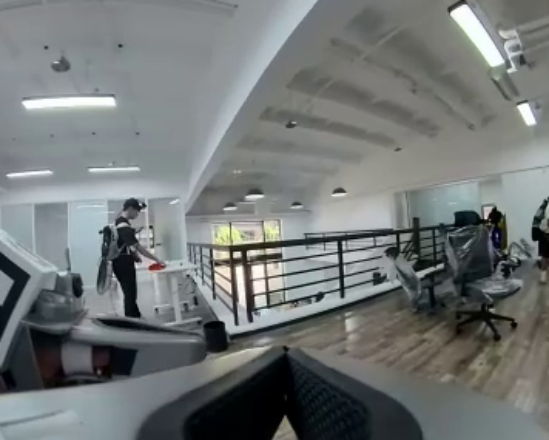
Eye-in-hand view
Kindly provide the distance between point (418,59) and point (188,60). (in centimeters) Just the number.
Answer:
324.6
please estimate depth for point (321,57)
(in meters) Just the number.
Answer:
2.890
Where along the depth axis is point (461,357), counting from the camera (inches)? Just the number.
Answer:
53.6
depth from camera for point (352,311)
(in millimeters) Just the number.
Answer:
2820
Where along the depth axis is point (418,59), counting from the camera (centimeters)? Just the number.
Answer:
262.3
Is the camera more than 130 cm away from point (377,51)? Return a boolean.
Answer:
true
